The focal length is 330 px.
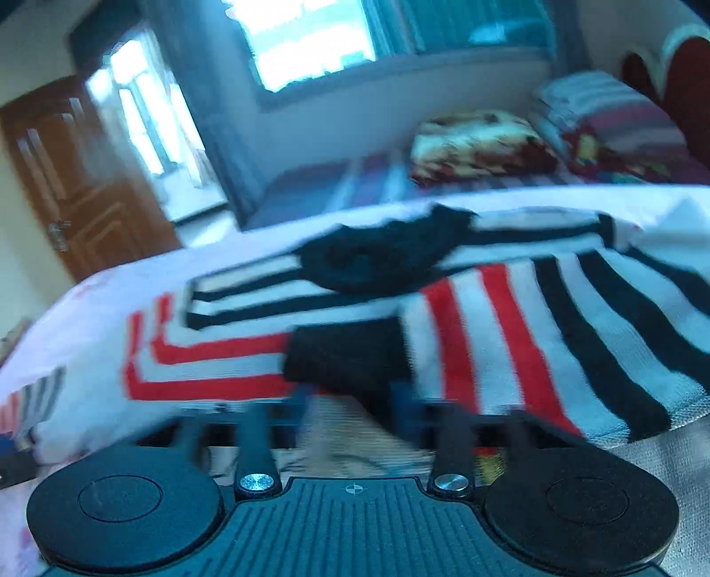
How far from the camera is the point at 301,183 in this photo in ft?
4.693

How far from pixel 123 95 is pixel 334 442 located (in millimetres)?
4241

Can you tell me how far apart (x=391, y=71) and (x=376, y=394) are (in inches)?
63.92

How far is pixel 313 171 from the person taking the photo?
151.1 centimetres

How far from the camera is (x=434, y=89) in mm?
1285

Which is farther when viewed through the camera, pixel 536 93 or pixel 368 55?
pixel 368 55

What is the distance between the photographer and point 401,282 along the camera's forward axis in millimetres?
219

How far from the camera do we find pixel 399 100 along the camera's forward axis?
1345 mm

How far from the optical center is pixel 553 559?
0.034 m

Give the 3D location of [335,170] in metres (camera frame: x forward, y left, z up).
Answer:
(1.460, 0.096, 0.646)

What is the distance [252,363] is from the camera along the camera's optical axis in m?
0.201

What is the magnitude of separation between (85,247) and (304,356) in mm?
2108

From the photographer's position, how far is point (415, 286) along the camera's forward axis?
0.695 feet

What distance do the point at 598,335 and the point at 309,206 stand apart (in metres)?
1.145

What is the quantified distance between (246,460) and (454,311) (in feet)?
0.446

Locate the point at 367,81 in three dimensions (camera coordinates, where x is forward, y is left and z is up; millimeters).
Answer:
(1318, -56, 1087)

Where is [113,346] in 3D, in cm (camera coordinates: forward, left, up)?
(26.8, 24.6, -4.0)

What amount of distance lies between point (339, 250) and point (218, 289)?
11.8 centimetres

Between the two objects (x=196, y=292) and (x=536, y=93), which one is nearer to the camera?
(x=196, y=292)

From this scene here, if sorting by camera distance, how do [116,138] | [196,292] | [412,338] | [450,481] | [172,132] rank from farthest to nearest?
[172,132], [116,138], [196,292], [412,338], [450,481]

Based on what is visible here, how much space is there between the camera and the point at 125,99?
97.03 inches

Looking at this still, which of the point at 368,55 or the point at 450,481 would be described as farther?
the point at 368,55

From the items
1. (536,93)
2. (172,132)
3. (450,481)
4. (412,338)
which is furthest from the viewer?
(172,132)
